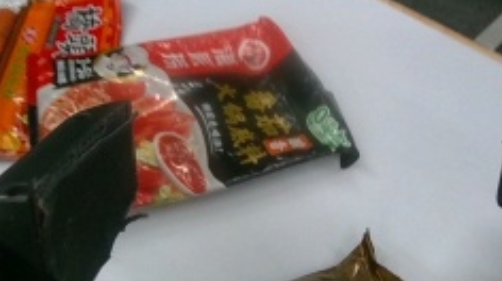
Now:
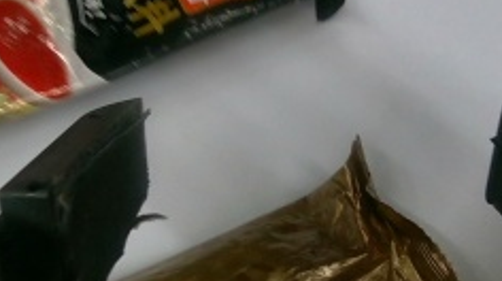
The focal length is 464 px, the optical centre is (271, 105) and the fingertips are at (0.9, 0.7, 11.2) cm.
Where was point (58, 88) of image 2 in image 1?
[199, 187]
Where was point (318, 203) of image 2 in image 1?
[343, 268]
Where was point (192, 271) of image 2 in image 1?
out of view
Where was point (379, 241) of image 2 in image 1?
out of view
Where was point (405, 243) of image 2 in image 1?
out of view
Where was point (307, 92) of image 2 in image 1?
[334, 207]
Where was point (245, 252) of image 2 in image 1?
out of view
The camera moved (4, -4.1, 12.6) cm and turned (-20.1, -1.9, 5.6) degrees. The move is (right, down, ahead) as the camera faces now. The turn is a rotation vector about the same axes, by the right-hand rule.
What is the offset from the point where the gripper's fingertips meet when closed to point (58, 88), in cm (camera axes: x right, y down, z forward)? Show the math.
Same point in image 1: (199, 187)
Lens distortion: small
With the camera's turn undone = (199, 187) rotated by (20.1, 1.9, -5.6) degrees = (215, 29)
Parallax in x = 215 - 58 = 157 px
Pixels from centre = 215 - 271 = -56 px
Depth = (focal length × move right - pixels from centre × move ahead) / parallax = (464 × 4 - (-56) × 12.6) / 157 = (1856 - (-705.6)) / 157 = 2561.6 / 157 = 16.3 cm
Right of the camera = (x - centre x) × depth / focal length = (58 - 271) × 16.3 / 464 = -7.5 cm
Down from the camera = (y - centre y) × depth / focal length = (88 - 105) × 16.3 / 464 = -0.6 cm
Offset = (right, down, depth) - fingertips = (-7.5, -0.6, 16.3) - (0.9, 0.7, 11.2) = (-8.4, -1.3, 5.1) cm
If I closed now, would that point be between the fingertips? no
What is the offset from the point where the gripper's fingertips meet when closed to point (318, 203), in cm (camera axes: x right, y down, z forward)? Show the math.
Same point in image 1: (343, 268)
Lens distortion: small
With the camera's turn undone = (343, 268) rotated by (20.1, 1.9, -5.6) degrees = (362, 92)
Parallax in y = 92 - 203 = -111 px
Pixels from centre = 92 - 105 = -13 px
Depth = (focal length × move down - pixels from centre × move ahead) / parallax = (464 × (-4.1) - (-13) × 12.6) / (-111) = (-1902.4 - (-163.8)) / (-111) = -1738.6 / (-111) = 15.7 cm
Right of the camera = (x - centre x) × depth / focal length = (318 - 271) × 15.7 / 464 = 1.6 cm
Down from the camera = (y - centre y) × depth / focal length = (203 - 105) × 15.7 / 464 = 3.3 cm
Offset = (right, down, depth) - fingertips = (1.6, 3.3, 15.7) - (0.9, 0.7, 11.2) = (0.7, 2.6, 4.5) cm
If I closed now, would that point be between the fingertips? no
